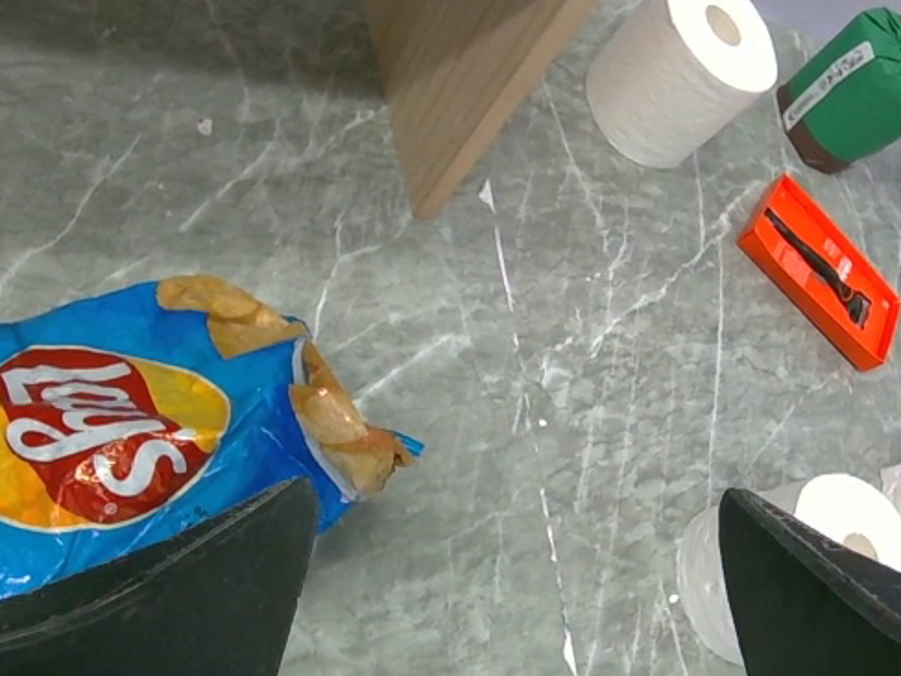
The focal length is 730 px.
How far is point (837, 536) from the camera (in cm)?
41.6
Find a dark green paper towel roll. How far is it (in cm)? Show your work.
Position in the image: (863, 91)
Edge pixels: (827, 47), (892, 141)
Apparent size = √((892 - 827)² + (141 - 47)²) = 114 px
True size ≈ 10.8 cm
Distance = focal length · true size / apparent size = 730 · 10.8 / 114 = 69.2 cm
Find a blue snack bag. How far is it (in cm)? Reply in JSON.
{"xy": [120, 418], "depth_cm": 26.2}
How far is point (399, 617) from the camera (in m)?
0.375
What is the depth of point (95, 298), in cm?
31.8
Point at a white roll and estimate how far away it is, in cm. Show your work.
Position in the image: (685, 63)
Edge pixels: (627, 19), (729, 121)
Apparent size = √((729 - 627)² + (121 - 19)²) = 144 px
True size ≈ 10.6 cm
Distance = focal length · true size / apparent size = 730 · 10.6 / 144 = 53.7 cm
